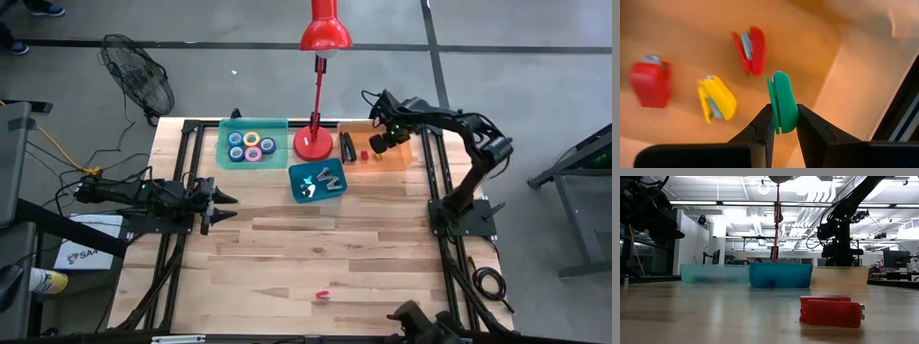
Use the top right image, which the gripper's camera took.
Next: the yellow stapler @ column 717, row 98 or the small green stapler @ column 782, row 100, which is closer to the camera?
the small green stapler
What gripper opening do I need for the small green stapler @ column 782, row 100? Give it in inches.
0.6in
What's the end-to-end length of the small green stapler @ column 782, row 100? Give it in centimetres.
4.0cm
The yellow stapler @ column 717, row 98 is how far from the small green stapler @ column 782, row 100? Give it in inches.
2.5in
